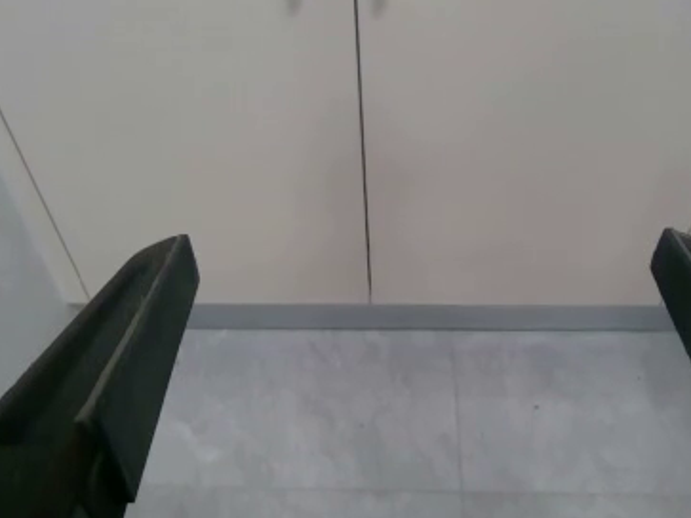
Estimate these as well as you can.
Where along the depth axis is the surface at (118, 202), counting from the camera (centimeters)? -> Around 81.2 cm
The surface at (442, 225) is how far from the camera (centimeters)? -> Around 79.9 cm
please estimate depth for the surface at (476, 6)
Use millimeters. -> Around 604 mm
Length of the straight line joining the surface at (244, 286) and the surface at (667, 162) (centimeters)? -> Around 57.8 cm
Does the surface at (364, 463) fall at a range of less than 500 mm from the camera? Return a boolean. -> False
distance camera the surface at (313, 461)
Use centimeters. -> Around 86.0 cm
